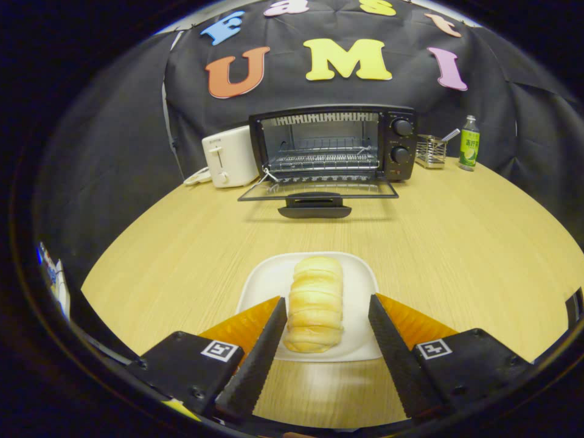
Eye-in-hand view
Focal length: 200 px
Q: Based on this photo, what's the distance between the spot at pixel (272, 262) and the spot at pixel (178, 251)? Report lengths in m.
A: Approx. 0.175 m.
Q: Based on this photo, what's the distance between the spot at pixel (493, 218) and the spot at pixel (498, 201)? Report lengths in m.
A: Approx. 0.105 m.
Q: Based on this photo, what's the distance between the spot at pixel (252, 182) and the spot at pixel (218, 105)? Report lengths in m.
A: Approx. 0.568 m.
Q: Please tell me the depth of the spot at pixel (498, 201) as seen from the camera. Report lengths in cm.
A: Approx. 24.6 cm.
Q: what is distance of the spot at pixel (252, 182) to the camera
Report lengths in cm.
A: Approx. 47.7 cm.
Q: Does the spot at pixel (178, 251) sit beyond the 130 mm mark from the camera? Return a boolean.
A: True
